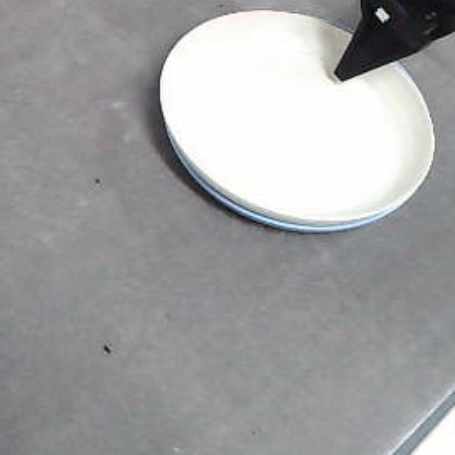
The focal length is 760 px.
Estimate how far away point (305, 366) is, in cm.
47.3
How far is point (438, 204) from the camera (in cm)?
55.8
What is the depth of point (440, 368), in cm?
48.5
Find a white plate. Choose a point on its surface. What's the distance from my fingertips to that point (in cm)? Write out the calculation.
Where the fingertips would meet: pixel (217, 363), depth ≈ 12.3 cm
White plate: pixel (309, 152), depth ≈ 55.2 cm
Forward = object depth - fingertip depth = 55.2 - 12.3 = 42.9 cm
Right of the fingertips ≈ 7.0 cm
Down from the fingertips ≈ -4.9 cm
Straight-line distance = √(forward² + right² + down²) = √(42.9² + 7.0² + (-4.9)²) = 43.7 cm
